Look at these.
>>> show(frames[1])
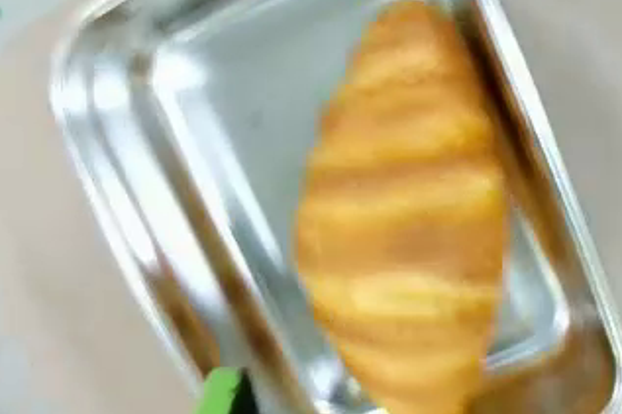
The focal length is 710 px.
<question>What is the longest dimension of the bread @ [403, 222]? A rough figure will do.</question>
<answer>approximately 13cm</answer>
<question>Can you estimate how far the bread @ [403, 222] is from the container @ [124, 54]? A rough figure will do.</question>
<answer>approximately 11cm</answer>
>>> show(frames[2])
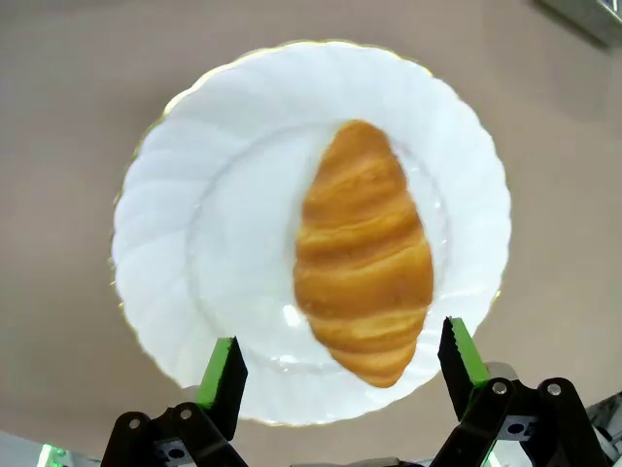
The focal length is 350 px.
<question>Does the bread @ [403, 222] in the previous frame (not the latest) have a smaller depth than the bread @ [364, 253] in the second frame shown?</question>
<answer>no</answer>
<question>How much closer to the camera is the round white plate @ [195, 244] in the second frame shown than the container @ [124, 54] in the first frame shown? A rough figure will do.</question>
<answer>5cm</answer>
